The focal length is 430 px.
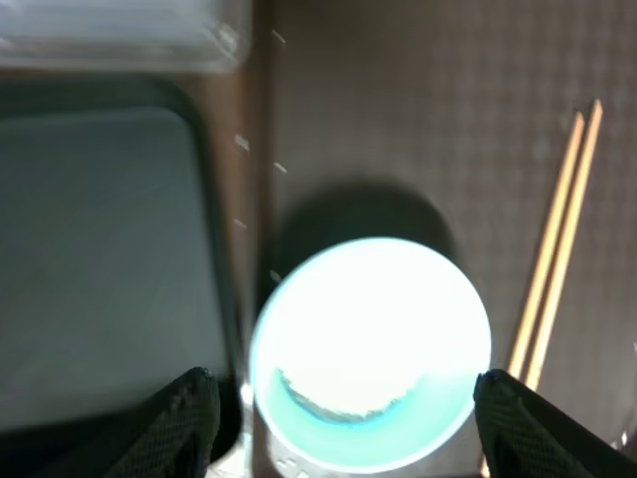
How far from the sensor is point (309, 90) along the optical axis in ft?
0.76

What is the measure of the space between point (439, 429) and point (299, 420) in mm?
77

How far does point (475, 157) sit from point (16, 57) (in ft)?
0.80

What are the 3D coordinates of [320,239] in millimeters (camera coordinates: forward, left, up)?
(244, -2, 0)

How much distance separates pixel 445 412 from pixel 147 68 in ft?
0.79

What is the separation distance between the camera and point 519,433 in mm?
71

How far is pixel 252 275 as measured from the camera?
242 mm

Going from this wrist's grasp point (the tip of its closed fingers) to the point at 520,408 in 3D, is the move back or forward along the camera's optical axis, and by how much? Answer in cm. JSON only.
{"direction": "back", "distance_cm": 2.5}

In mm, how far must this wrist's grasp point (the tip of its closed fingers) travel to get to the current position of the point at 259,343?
117

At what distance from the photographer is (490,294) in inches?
10.47

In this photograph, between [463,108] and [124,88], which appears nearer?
[124,88]

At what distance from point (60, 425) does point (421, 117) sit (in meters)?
0.26

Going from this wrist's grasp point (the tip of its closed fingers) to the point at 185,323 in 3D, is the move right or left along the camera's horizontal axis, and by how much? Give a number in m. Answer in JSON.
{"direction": "left", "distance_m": 0.078}

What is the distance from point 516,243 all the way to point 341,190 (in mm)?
118

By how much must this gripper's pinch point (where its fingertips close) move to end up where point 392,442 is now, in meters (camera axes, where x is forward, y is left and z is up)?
(0.141, -0.036, -0.079)

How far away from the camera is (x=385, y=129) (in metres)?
0.24

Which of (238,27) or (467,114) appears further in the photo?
(467,114)

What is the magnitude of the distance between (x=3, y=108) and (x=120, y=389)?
152 millimetres

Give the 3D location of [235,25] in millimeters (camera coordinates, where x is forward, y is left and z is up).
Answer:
(224, 42, 109)

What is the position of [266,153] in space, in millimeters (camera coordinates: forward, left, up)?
(233, 28, 46)

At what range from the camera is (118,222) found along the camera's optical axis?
22.7 cm

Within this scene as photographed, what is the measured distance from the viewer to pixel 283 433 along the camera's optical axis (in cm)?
21.5

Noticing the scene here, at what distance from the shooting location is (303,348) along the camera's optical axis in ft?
0.79

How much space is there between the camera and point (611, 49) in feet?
0.84
